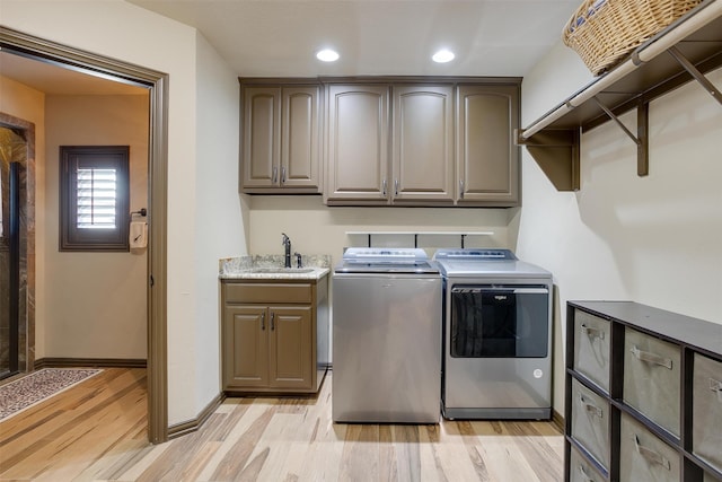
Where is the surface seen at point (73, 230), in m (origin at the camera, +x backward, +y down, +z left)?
(-3.11, -0.09, 2.55)

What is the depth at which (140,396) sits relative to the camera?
2.56 m

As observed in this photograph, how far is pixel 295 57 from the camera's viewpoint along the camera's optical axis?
2434 millimetres

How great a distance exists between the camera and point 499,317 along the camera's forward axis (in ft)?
7.28

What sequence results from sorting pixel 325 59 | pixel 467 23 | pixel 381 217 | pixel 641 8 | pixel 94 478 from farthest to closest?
pixel 381 217, pixel 325 59, pixel 467 23, pixel 94 478, pixel 641 8

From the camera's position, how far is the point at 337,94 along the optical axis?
2.75 meters

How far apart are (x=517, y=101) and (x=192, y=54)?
230cm

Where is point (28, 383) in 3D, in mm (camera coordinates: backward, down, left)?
(-2771, 1122, 2623)

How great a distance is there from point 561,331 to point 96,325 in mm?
3729

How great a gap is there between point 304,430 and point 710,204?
2.20 meters

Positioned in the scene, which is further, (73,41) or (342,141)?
(342,141)

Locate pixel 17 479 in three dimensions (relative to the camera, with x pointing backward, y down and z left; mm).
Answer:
(-1692, 1147, 1656)

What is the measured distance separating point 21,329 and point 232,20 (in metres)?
3.10

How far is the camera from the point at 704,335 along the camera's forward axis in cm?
101

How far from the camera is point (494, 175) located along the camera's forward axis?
2.73m

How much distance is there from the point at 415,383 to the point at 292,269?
53.7 inches

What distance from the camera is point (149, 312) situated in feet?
6.49

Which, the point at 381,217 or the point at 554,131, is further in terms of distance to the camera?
the point at 381,217

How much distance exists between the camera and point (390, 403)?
2.20 m

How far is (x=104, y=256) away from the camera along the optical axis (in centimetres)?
313

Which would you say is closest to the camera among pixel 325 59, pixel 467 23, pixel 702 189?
pixel 702 189

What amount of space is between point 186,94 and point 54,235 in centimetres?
216

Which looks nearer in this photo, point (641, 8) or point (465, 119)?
point (641, 8)
